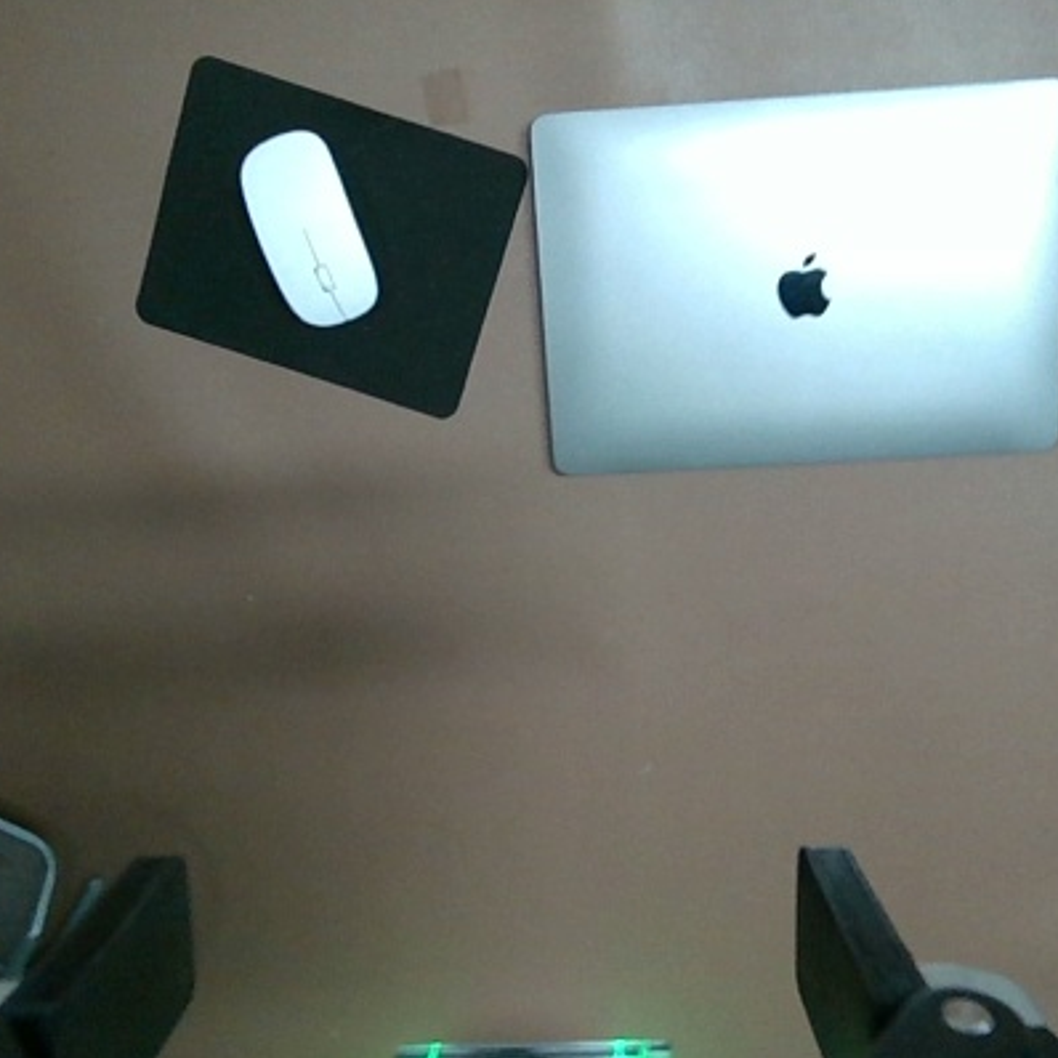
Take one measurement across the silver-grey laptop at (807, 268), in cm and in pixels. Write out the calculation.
Actual span: about 20.8 cm
Edge pixels: (798, 99), (818, 460)
Span in the image = sqrt((818 - 798)^2 + (460 - 99)^2) = 362 px
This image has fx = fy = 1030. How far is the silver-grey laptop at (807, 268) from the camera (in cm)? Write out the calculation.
Depth = focal length * actual span / span in the image = 1030 * 20.8 / 362 = 59.2 cm
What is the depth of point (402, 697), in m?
0.676
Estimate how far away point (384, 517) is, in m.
0.651
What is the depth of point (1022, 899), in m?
0.681
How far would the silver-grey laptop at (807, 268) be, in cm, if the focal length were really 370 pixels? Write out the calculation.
Depth = focal length * actual span / span in the image = 370 * 20.8 / 362 = 21.3 cm
